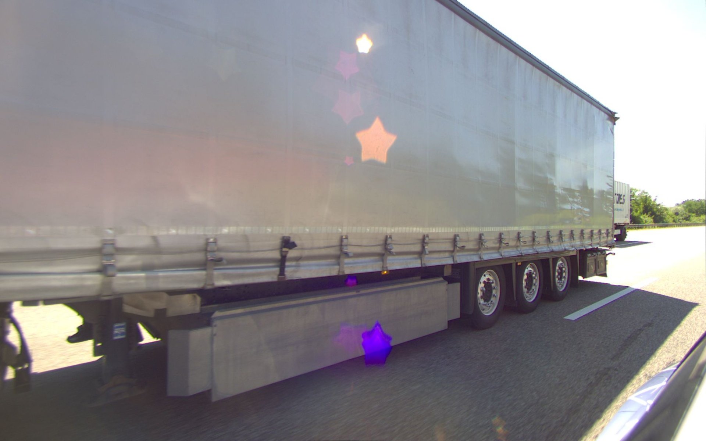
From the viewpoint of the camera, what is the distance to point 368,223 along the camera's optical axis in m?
3.16

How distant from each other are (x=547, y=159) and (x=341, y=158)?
4.43 metres

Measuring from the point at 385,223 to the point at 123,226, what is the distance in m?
2.04

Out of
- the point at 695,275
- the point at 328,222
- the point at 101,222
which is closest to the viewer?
the point at 101,222

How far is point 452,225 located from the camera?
4027 mm

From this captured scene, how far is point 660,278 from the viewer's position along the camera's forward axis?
889 cm

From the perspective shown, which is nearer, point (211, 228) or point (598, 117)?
point (211, 228)

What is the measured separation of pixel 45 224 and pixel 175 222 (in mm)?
596

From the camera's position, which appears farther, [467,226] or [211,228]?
[467,226]

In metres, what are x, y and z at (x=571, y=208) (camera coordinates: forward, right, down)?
(6.56, 4.02, -0.14)

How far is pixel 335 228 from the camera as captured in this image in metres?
2.93

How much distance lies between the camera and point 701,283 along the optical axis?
8.12m

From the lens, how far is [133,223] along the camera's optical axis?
2.01 metres

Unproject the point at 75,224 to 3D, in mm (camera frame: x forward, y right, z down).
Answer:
(1879, -1402, 41)

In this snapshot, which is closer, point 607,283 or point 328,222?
point 328,222

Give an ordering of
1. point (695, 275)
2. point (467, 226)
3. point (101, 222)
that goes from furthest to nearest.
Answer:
point (695, 275) → point (467, 226) → point (101, 222)

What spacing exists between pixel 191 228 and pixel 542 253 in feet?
17.3

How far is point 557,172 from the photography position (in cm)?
616

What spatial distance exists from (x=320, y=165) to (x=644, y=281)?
29.6 feet

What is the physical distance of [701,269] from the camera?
10314mm

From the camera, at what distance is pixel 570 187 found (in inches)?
259

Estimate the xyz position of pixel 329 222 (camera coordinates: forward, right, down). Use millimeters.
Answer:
(2874, -148, 49)

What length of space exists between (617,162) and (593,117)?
1.71m
